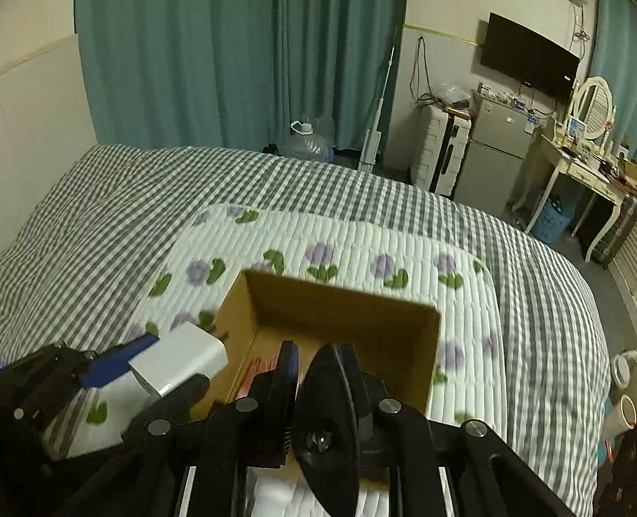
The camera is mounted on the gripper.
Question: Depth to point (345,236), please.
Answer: 48.3 cm

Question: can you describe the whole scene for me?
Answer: a bed with checked bedding and a floral quilted cover fills most of the view, with an open cardboard box on it and black gripper parts in the foreground. behind it are long curtains, a suitcase, a small fridge, a wall-mounted tv and a white dressing table with an oval mirror.

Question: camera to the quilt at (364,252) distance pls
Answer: 46.3 cm

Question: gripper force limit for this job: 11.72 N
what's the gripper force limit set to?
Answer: 11.72 N

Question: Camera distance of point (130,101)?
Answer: 88.6 cm

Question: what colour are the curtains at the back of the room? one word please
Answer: teal

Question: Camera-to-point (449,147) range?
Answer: 156.3 cm

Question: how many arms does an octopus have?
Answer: an octopus has eight arms.

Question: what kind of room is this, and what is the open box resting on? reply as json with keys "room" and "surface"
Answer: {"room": "bedroom", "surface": "bed"}

